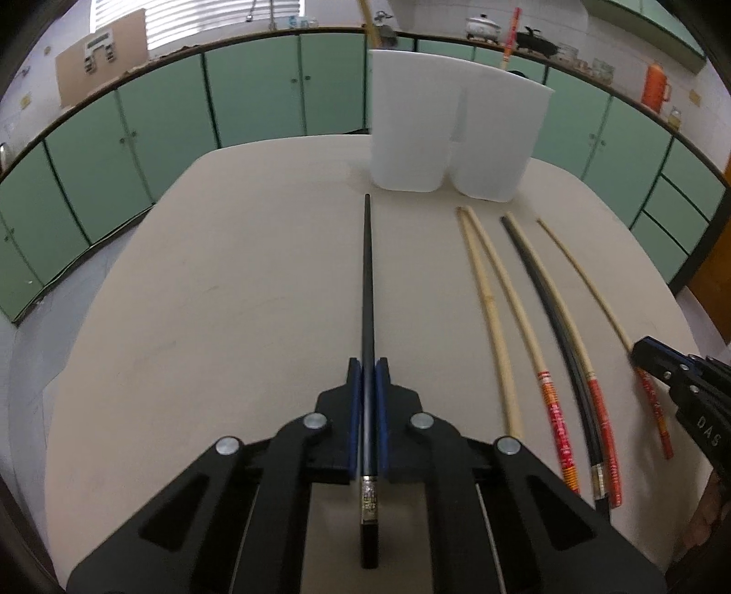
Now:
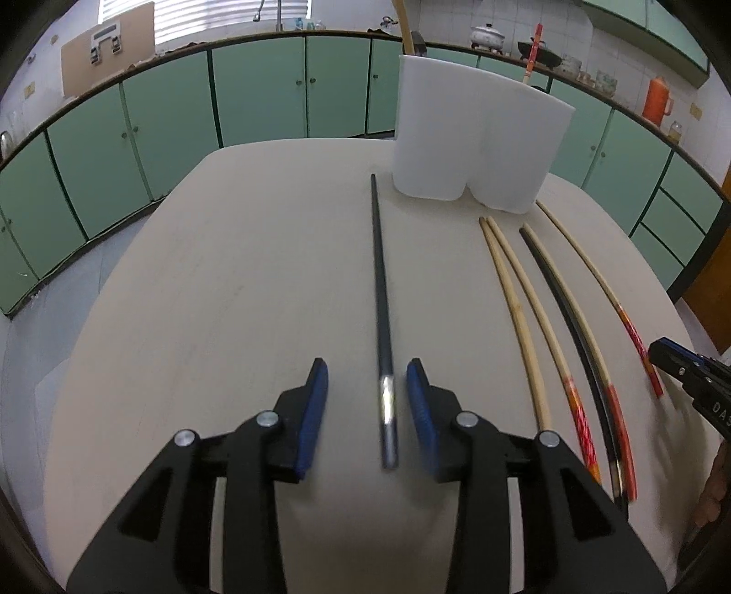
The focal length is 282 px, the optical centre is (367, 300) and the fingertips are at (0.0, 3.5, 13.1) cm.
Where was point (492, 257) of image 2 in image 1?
[467, 247]
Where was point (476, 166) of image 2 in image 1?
[453, 155]
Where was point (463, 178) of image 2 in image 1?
[441, 168]
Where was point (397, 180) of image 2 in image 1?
[373, 173]
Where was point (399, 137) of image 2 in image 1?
[373, 130]
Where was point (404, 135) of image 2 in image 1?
[378, 127]
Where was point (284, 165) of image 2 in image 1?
[271, 164]
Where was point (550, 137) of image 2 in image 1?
[529, 122]
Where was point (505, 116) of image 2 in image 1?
[479, 103]
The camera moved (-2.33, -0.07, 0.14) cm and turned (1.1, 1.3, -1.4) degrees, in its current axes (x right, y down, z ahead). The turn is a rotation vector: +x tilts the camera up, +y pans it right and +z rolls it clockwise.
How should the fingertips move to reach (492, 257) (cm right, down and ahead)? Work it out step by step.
In image 1: (467, 247)
Lens distortion: too large to triangulate
Depth by eye ≈ 18.9 cm
Right of the camera ≈ 9.1 cm
Down from the camera ≈ -3.1 cm
From the fingertips = (right, down, depth) − fingertips = (9.1, -3.1, 18.9) − (0.0, 3.5, 13.1) = (9.1, -6.6, 5.8) cm
Between the fingers? no
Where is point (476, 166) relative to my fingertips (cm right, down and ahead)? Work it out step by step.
In image 1: (453, 155)
Lens distortion: too large to triangulate
Depth by eye ≈ 21.4 cm
Right of the camera ≈ 9.6 cm
Down from the camera ≈ -11.7 cm
From the fingertips = (right, down, depth) − fingertips = (9.6, -11.7, 21.4) − (0.0, 3.5, 13.1) = (9.6, -15.2, 8.3) cm
Between the fingers? no
